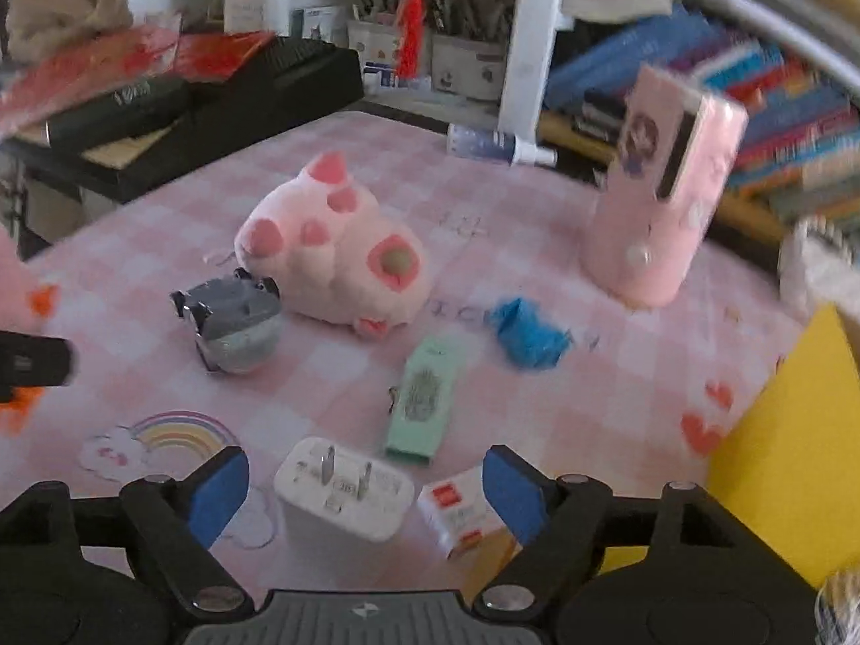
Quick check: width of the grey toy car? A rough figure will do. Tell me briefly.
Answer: About 0.04m.
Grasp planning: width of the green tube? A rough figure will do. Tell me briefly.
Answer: About 0.03m, judging by the image.
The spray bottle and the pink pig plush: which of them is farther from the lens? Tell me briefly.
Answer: The spray bottle lies farther out.
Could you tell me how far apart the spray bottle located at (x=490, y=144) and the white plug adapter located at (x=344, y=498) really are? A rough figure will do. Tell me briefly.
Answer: Estimated: 0.43m.
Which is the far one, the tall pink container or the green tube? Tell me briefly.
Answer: The farther one is the tall pink container.
